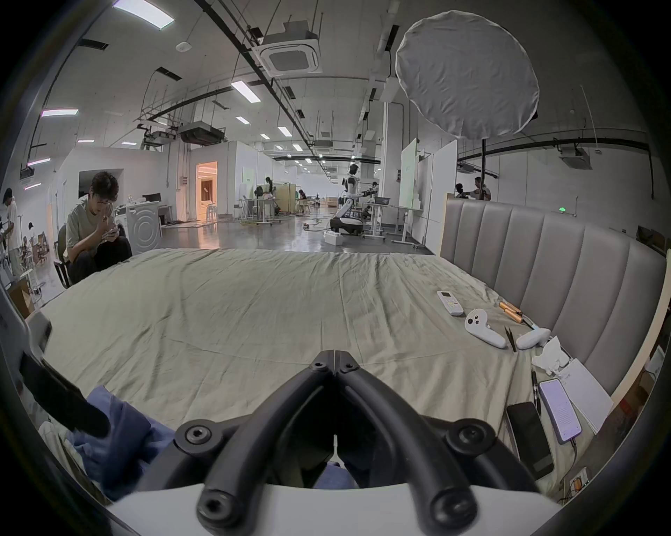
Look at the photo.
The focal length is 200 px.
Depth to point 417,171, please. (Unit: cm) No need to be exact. 351 cm
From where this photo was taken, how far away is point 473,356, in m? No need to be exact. 0.34 m
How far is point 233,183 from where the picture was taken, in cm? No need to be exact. 601 cm
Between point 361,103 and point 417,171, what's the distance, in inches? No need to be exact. 162 in
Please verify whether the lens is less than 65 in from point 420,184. no
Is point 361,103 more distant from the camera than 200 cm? yes
